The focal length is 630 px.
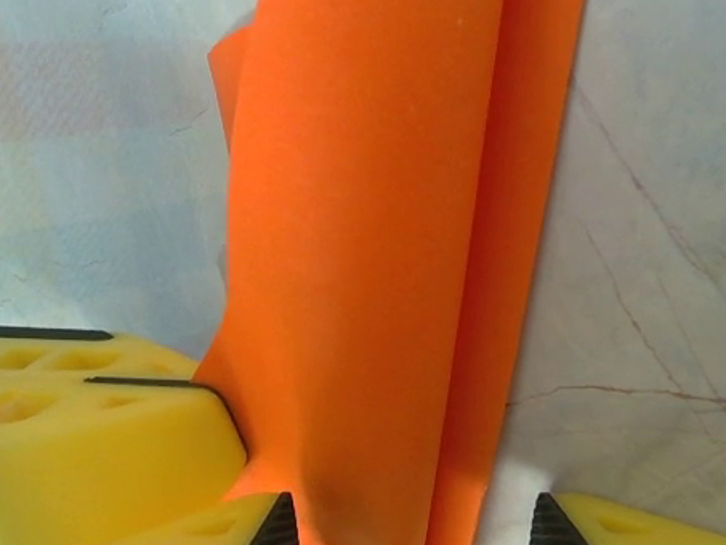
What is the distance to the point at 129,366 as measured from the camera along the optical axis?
0.357 ft

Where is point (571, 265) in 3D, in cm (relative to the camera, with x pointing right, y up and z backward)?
(2.6, 0.1, -7.7)

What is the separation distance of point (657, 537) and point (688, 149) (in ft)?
0.14

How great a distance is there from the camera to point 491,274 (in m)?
0.08

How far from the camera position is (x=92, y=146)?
0.17m

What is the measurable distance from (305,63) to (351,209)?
0.02m

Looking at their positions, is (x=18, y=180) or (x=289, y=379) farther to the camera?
(x=18, y=180)

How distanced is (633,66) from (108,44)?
0.12m

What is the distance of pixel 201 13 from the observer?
0.12 metres

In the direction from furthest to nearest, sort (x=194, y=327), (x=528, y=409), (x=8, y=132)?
(x=8, y=132), (x=194, y=327), (x=528, y=409)

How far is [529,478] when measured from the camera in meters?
0.09

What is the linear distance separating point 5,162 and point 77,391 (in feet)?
0.48

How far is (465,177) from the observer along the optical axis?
73 millimetres

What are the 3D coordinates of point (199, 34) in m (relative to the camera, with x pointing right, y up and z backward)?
(-0.030, 0.044, -0.119)

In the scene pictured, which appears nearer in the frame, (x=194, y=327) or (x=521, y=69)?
(x=521, y=69)

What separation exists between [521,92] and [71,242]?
0.16 metres

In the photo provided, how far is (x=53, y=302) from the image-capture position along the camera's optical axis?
21.8 cm

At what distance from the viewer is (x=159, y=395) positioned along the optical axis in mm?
98

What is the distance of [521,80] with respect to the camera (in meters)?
0.07

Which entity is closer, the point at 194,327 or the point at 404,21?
the point at 404,21

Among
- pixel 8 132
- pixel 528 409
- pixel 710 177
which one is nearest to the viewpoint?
pixel 710 177

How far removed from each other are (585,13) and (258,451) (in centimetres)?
7.5

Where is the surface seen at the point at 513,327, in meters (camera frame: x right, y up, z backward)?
(0.020, -0.007, -0.082)
